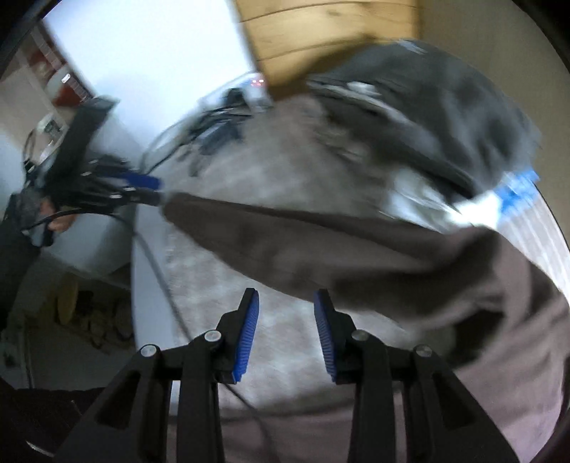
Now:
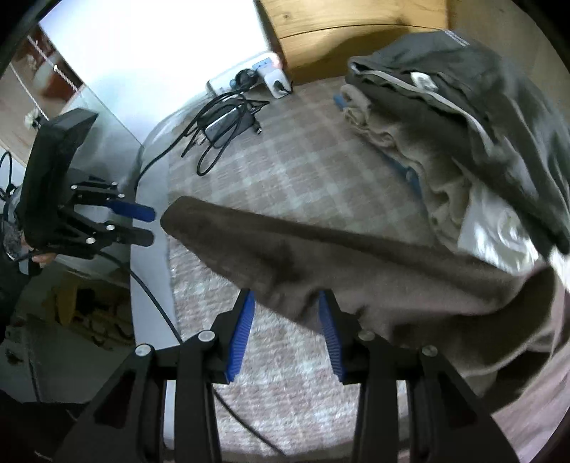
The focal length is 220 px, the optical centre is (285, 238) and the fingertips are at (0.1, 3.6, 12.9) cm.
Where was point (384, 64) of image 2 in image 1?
[338, 79]
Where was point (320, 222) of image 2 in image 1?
[282, 207]
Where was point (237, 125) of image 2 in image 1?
[225, 136]
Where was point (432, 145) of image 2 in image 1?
[369, 141]
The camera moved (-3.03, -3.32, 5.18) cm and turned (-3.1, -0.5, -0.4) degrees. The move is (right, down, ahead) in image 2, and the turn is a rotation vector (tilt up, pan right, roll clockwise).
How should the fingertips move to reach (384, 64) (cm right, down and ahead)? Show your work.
Match in image 1: (338, 79)
Lens distortion: too large to triangulate
Depth by eye ≈ 15.6 cm
Right of the camera ≈ 10.3 cm
Down from the camera ≈ -18.0 cm
Offset = (right, down, depth) - fingertips = (10.3, -18.0, 15.6) - (0.1, 3.6, 12.9) = (10.2, -21.6, 2.7) cm
Between the fingers? no
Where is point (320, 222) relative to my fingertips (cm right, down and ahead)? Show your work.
Match in image 1: (282, 207)
Lens distortion: small
Corrected for the turn = (282, 207) rotated by (3.1, 0.5, 0.4) degrees = (284, 195)
Parallax in x = 284 - 320 = -36 px
Pixels from centre = 284 - 285 = -1 px
Depth = (focal length * move right - pixels from centre * move ahead) / parallax = (220 * (-3.03) - (-1) * 5.18) / (-36) = (-666.6 - (-5.18)) / (-36) = -661.42 / (-36) = 18.4 cm
Right of the camera = (x - centre x) * depth / focal length = (320 - 285) * 18.4 / 220 = 2.9 cm
Down from the camera = (y - centre y) * depth / focal length = (222 - 238) * 18.4 / 220 = -1.3 cm
Offset = (right, down, depth) - fingertips = (2.9, -1.3, 18.4) - (0.1, 3.6, 12.9) = (2.8, -4.9, 5.5) cm
Between the fingers? no
